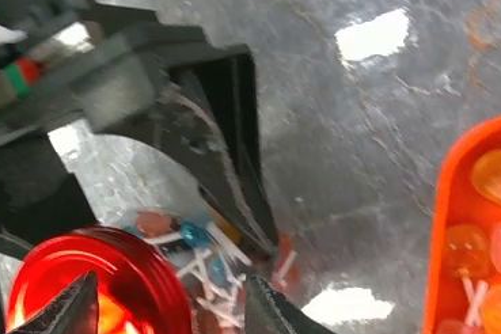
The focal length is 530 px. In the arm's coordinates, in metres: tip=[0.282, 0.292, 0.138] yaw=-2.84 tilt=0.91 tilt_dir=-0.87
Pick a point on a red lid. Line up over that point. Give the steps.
Red lid: pixel (145, 318)
Where the gripper would land: (173, 291)
Offset right in the picture ≈ -0.006 m
Offset up in the picture ≈ -0.007 m
Picture right, in the arm's axes = (cos(yaw), sin(yaw)) = (cos(-2.84), sin(-2.84)) = (-0.955, -0.297)
Picture up, in the arm's axes = (-sin(yaw), cos(yaw)) = (0.297, -0.955)
Move = offset right × picture right + offset up × picture up = -0.006 × (-0.955, -0.297) + (-0.007) × (0.297, -0.955) = (0.004, 0.008) m
New position = tip + move = (0.282, 0.292) + (0.004, 0.008) = (0.286, 0.300) m
Distance to move = √(0.004² + 0.008²) = 0.009 m
Already lined up (within 0.02 m)? 0.009 < 0.02, so yes
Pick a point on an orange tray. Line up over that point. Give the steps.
Orange tray: pixel (459, 204)
Where the gripper would land: (173, 291)
Offset right in the picture ≈ 0.075 m
Offset up in the picture ≈ 0.023 m
Picture right, in the arm's axes = (cos(yaw), sin(yaw)) = (cos(-2.84), sin(-2.84)) = (-0.955, -0.297)
Picture up, in the arm's axes = (-sin(yaw), cos(yaw)) = (0.297, -0.955)
Move = offset right × picture right + offset up × picture up = 0.075 × (-0.955, -0.297) + 0.023 × (0.297, -0.955) = (-0.065, -0.044) m
New position = tip + move = (0.282, 0.292) + (-0.065, -0.044) = (0.217, 0.248) m
Distance to move = √((-0.065)² + (-0.044)²) = 0.078 m
Already lined up (within 0.02 m)? 0.078 ≥ 0.02, so no
